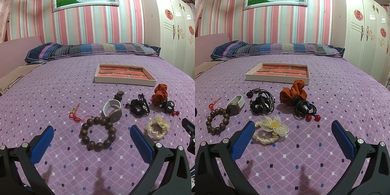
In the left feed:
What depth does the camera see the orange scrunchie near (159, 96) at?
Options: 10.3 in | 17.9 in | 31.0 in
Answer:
10.3 in
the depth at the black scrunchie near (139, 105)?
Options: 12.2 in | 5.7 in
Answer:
12.2 in
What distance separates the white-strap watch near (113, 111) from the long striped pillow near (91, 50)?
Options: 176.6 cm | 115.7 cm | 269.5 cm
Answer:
115.7 cm
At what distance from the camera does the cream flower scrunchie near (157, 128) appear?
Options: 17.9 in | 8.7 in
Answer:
8.7 in
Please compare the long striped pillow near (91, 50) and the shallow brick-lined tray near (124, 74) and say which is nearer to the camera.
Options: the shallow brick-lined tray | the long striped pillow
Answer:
the shallow brick-lined tray
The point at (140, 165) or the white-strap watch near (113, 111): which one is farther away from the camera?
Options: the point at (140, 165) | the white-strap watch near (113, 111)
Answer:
the white-strap watch near (113, 111)
